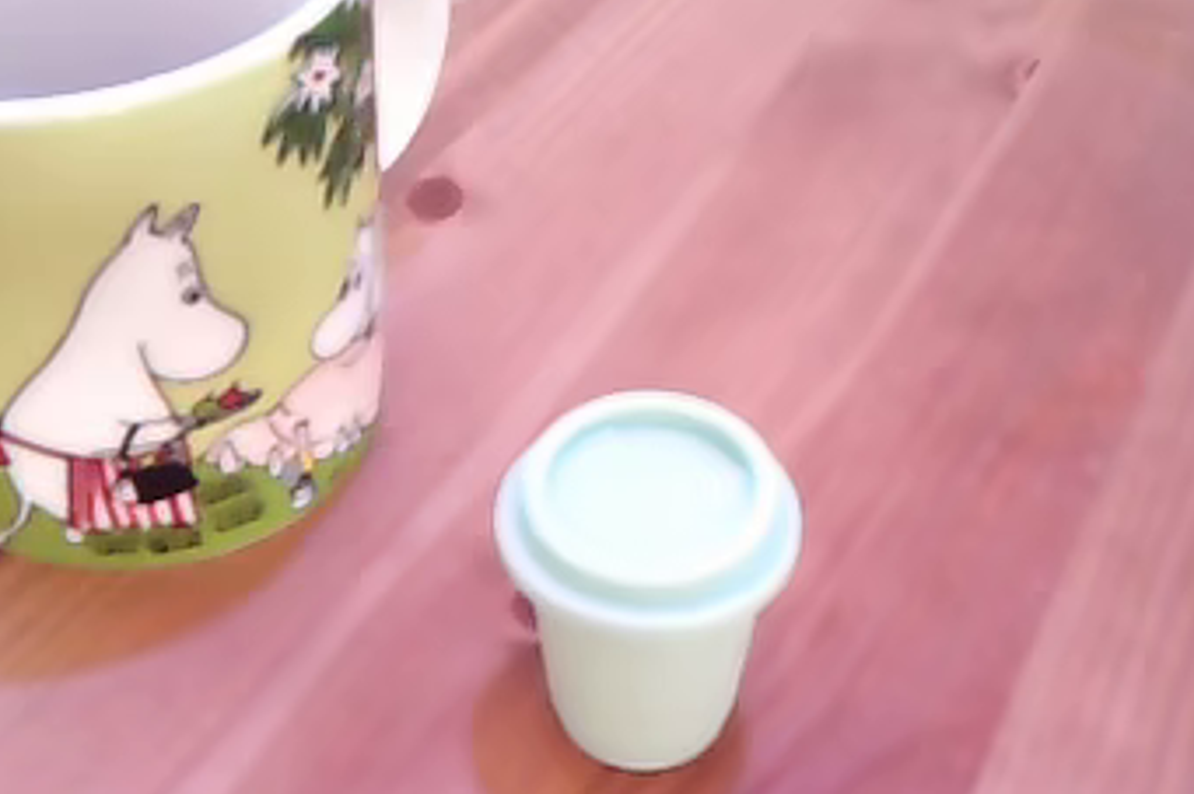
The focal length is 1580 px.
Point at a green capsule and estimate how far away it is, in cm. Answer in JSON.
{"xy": [649, 575], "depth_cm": 17.9}
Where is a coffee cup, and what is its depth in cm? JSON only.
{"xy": [54, 152], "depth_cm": 17.1}
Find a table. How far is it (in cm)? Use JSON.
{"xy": [1153, 393], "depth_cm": 26.9}
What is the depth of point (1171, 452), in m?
0.259
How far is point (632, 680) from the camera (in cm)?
19.0
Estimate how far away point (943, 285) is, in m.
0.286
